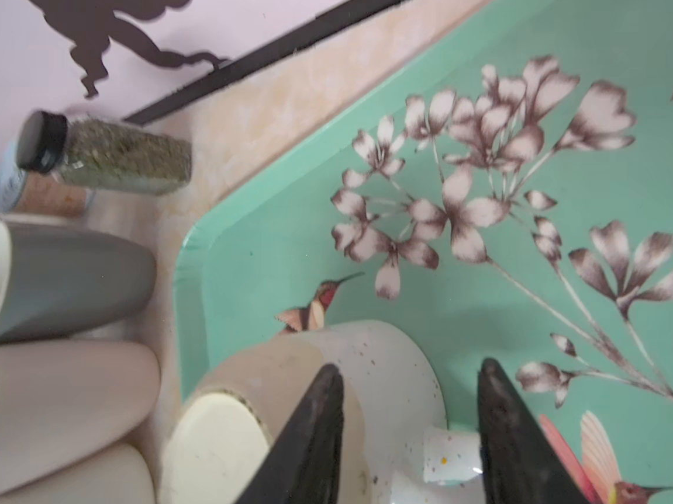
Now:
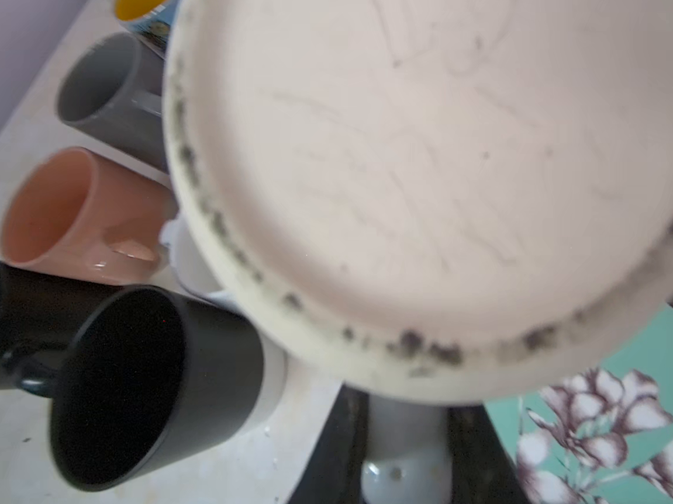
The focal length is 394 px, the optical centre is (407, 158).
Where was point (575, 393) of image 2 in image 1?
out of view
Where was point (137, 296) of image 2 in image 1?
out of view
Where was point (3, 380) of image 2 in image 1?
out of view
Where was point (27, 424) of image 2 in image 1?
out of view
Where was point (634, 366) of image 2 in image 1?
out of view
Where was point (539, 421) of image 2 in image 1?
out of view
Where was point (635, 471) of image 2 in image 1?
out of view
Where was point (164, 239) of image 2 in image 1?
out of view
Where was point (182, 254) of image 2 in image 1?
out of view
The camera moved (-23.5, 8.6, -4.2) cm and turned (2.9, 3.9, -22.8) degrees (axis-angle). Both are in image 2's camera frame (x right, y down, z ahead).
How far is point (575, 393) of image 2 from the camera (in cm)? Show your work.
Match in image 1: out of view, so can't triangulate
Depth by eye ≈ 22.0 cm
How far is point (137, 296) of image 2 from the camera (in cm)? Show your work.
Match in image 1: out of view, so can't triangulate
Depth by eye ≈ 22.7 cm
